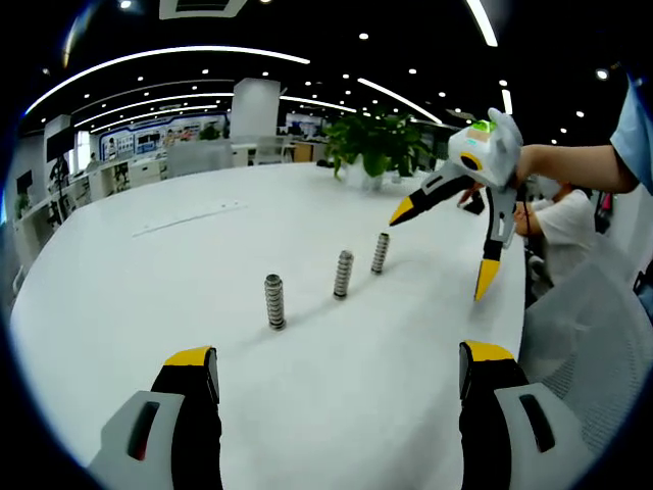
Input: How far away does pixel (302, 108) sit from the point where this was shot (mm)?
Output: The camera is 5261 millimeters from pixel (302, 108).
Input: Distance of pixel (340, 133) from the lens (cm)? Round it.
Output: Close to 69 centimeters.
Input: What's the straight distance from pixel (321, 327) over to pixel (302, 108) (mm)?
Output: They're about 6577 millimeters apart.
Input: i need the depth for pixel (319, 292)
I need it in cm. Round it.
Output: The camera is 25 centimeters from pixel (319, 292).
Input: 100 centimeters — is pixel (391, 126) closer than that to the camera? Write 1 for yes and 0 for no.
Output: 1
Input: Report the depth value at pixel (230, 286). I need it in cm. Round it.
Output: Depth: 24 centimeters.
